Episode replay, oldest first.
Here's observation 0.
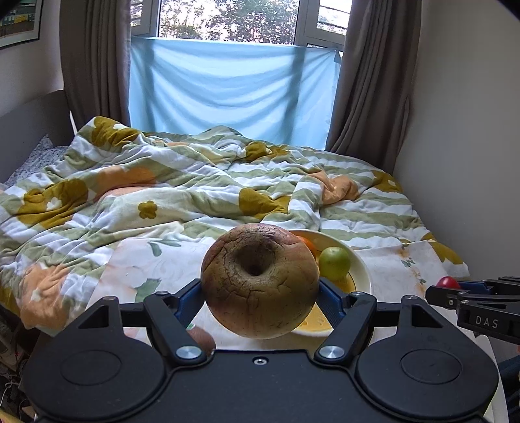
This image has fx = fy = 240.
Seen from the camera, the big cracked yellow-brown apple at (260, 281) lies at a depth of 12 centimetres.
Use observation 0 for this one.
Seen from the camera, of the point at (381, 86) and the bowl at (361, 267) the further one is the point at (381, 86).
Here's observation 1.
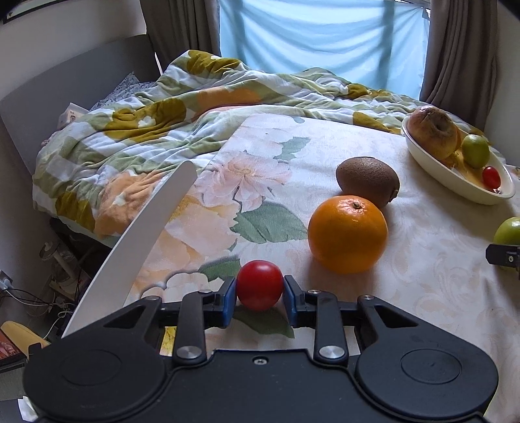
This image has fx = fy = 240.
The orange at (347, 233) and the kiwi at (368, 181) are 7 centimetres apart.
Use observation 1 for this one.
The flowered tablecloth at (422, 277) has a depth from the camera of 16 centimetres.
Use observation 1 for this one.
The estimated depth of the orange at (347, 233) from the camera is 14 centimetres.
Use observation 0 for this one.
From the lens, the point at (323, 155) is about 123 centimetres away.
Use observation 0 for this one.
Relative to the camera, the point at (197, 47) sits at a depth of 110 centimetres.
